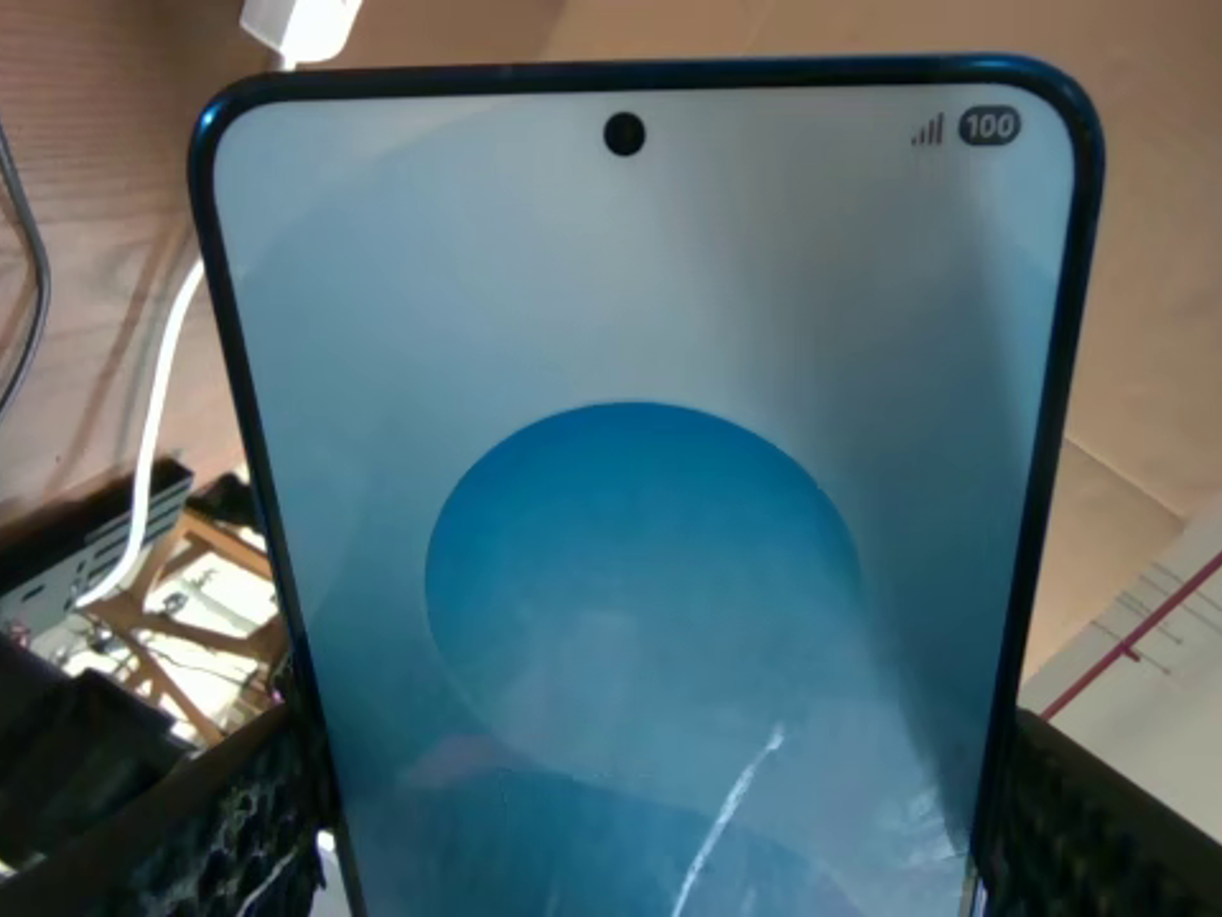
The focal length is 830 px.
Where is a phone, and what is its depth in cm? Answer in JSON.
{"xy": [650, 306], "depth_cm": 7.5}
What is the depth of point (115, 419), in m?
0.516
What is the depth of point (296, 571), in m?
0.085
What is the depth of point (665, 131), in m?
0.070
